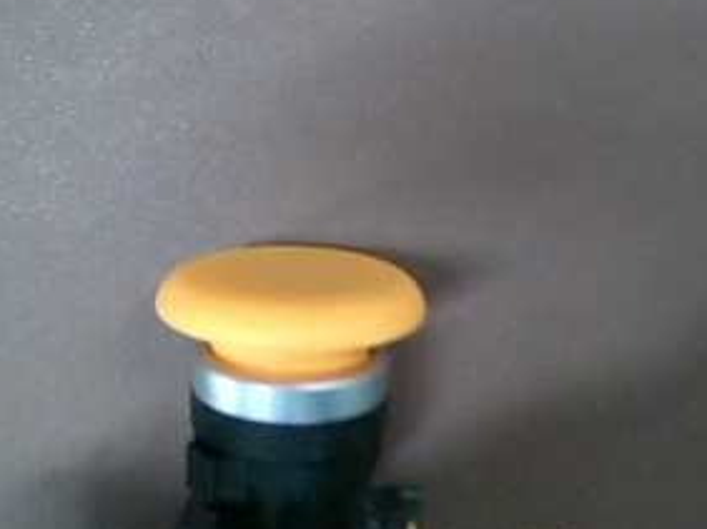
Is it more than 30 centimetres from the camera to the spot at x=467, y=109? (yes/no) No.
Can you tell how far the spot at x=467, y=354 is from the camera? 16.3 centimetres.
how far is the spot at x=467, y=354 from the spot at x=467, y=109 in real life 4.1 centimetres.
